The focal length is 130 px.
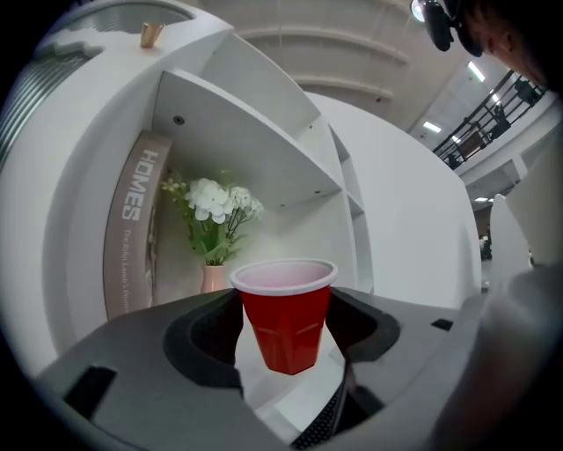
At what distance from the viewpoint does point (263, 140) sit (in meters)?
0.17

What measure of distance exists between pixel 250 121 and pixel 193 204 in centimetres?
12.6

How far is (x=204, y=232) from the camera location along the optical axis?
0.19 m

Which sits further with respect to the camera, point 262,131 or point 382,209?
point 382,209

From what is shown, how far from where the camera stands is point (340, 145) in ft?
1.72

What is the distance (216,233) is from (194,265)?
0.391 ft

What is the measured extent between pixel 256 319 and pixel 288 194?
12.00 inches

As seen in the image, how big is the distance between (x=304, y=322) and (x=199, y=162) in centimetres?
24.7

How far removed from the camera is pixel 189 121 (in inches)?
4.54

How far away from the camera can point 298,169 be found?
239 millimetres

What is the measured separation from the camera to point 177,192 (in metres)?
0.14

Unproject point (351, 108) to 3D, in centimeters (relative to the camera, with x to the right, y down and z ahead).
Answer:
(69.1, -115.3, 99.1)

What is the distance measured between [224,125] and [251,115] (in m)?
0.04

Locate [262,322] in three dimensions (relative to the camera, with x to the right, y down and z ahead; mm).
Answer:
(-12, 58, 67)

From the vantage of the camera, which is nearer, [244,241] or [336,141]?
[244,241]

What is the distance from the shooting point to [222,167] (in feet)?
0.69

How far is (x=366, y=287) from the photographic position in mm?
463

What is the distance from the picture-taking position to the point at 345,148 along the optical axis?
0.54m

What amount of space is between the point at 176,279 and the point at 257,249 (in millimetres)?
220

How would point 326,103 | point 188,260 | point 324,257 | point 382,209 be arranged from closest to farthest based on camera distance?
1. point 188,260
2. point 324,257
3. point 382,209
4. point 326,103

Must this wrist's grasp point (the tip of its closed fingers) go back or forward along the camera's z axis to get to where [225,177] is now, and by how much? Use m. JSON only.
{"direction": "forward", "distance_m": 0.080}

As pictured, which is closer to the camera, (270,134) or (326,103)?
(270,134)

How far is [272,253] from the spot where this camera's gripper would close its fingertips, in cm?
31.4

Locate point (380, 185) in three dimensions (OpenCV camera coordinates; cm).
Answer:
(57.1, -22.4, 65.6)

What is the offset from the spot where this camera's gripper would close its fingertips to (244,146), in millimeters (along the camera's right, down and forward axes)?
(-63, -165, 63)

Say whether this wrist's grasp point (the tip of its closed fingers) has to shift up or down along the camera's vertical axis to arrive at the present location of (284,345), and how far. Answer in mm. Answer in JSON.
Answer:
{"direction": "down", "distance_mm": 23}

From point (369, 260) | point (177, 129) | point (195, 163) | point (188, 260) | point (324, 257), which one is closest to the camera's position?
point (177, 129)
